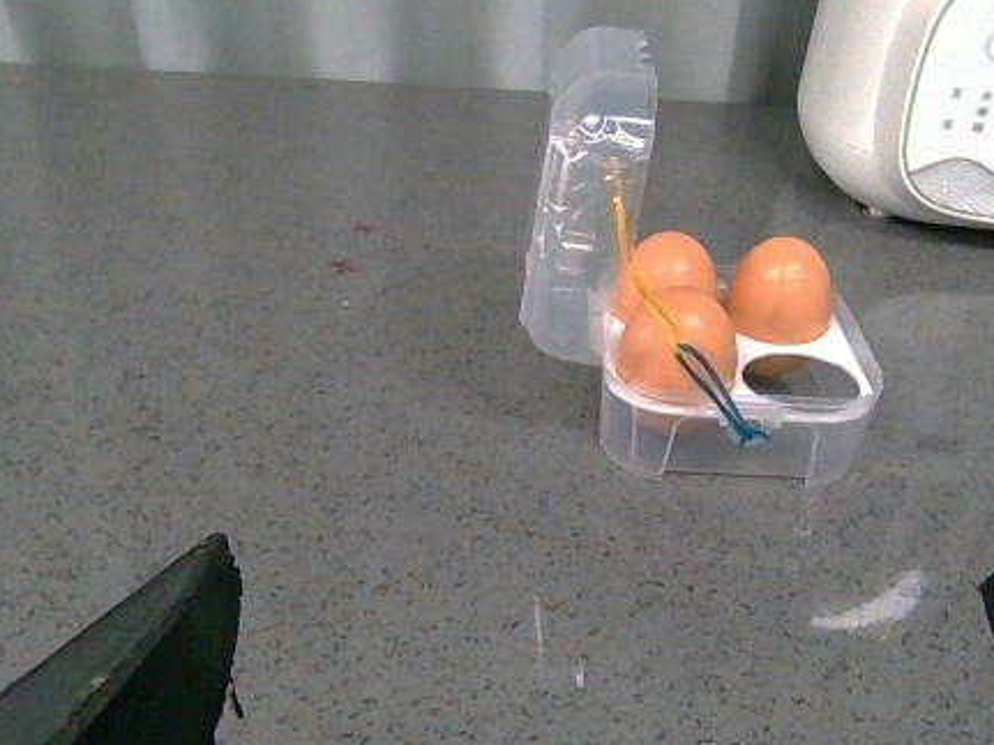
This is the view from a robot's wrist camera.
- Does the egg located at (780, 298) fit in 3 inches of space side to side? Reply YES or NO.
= YES.
